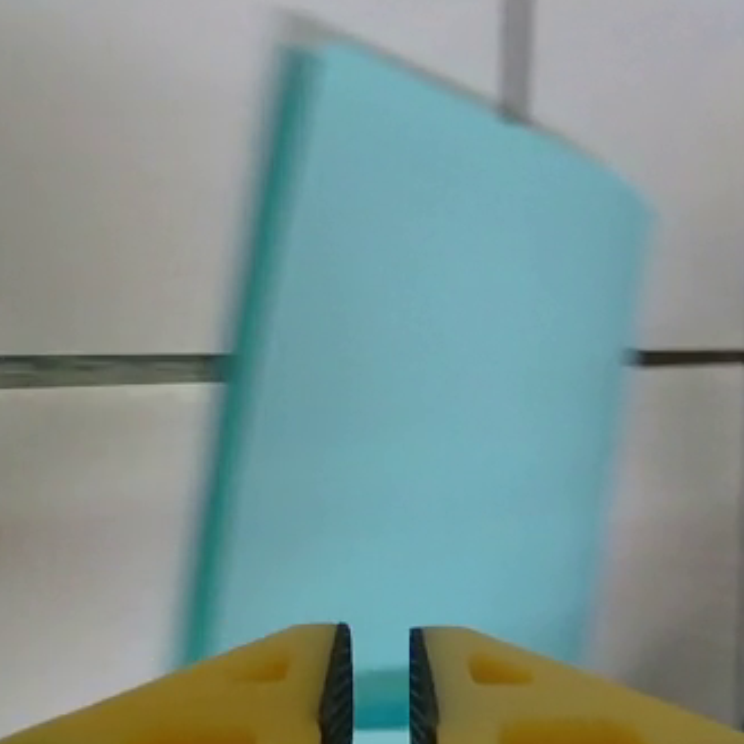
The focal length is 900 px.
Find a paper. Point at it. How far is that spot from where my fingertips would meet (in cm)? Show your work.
Where the fingertips would meet: pixel (382, 665), depth: about 9.4 cm
Paper: pixel (419, 403), depth: about 15.3 cm
Ahead = object depth - fingertip depth = 15.3 - 9.4 = 5.9 cm
Right of the fingertips: about 0.7 cm
Down from the fingertips: about -2.3 cm
Distance = sqrt(ahead^2 + right^2 + down^2) = sqrt(5.9^2 + 0.7^2 + (-2.3)^2) = 6.4 cm
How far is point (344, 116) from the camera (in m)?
0.140
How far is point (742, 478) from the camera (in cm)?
23.0
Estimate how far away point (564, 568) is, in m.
0.181
